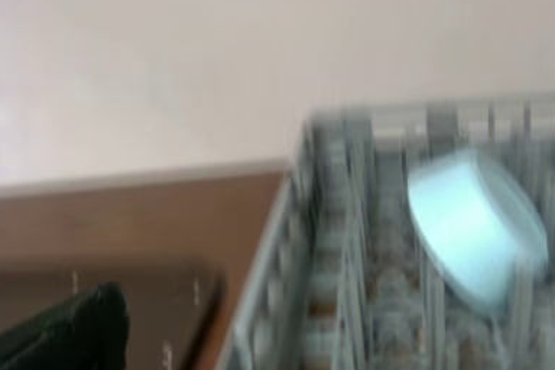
Input: Which direction and how far sideways to align the fingertips with the white bowl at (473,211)?
Options: left by 8 cm | right by 8 cm
Output: right by 8 cm
